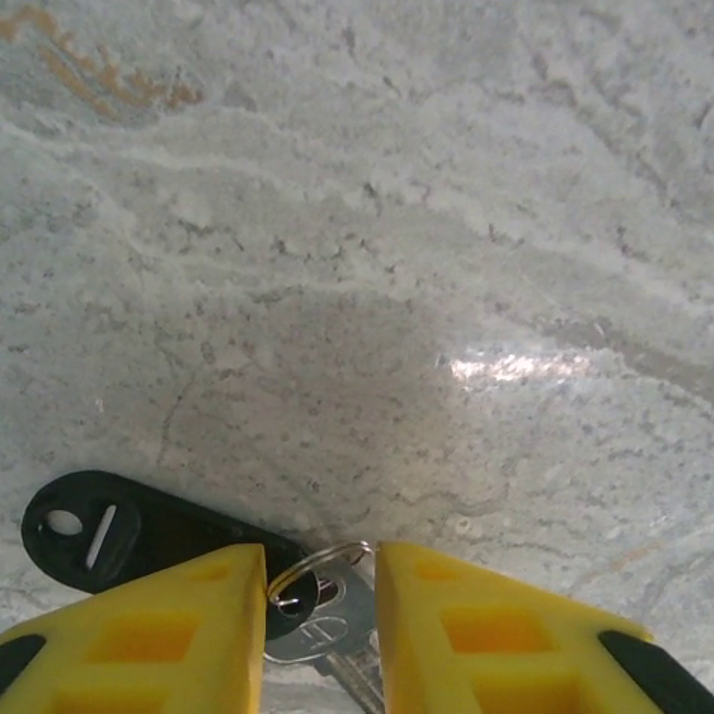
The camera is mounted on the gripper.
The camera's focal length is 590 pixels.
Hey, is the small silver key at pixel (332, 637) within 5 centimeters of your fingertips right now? yep
